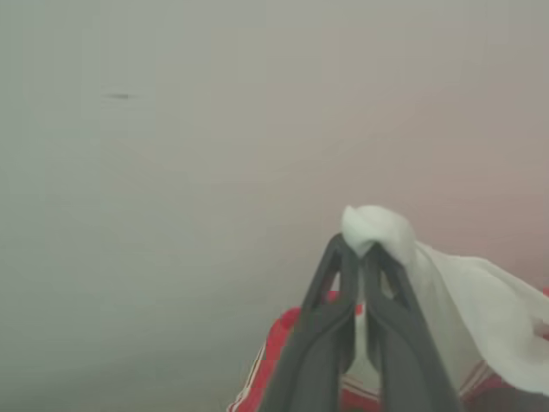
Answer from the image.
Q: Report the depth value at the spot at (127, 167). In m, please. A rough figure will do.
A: It's 0.37 m away.
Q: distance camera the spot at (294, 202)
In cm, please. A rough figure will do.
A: It's 38 cm away.
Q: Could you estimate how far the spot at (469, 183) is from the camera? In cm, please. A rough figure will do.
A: It's 37 cm away.
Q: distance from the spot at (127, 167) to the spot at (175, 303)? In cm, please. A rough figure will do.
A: Somewhere around 13 cm.
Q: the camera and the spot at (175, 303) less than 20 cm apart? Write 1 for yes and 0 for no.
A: 0
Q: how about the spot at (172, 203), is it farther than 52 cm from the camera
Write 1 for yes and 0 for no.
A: 0
